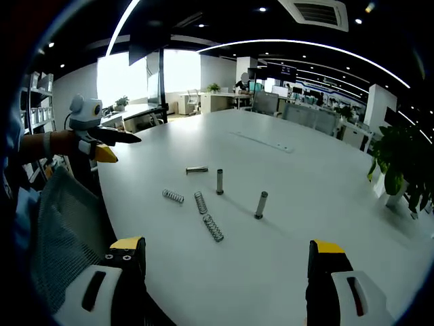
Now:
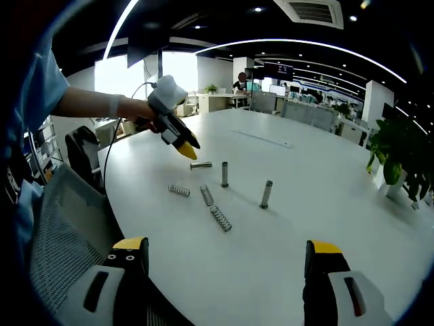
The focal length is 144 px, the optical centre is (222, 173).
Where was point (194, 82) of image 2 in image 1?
[197, 80]
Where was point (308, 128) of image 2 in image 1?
[309, 131]
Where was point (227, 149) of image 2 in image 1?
[225, 153]
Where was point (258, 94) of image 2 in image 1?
[260, 94]
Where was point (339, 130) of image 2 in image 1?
[341, 134]
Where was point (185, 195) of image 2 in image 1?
[179, 201]
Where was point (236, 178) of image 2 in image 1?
[232, 184]
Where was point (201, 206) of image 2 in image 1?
[195, 214]
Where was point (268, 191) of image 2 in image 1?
[263, 201]
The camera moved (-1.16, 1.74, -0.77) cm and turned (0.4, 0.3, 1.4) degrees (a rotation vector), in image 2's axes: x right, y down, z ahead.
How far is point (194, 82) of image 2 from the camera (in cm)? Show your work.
In image 1: (197, 80)
Lens distortion: too large to triangulate
Depth ≈ 430.1 cm
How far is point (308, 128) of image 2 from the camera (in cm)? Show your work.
In image 1: (309, 131)
Lens distortion: too large to triangulate
Depth ≈ 79.7 cm
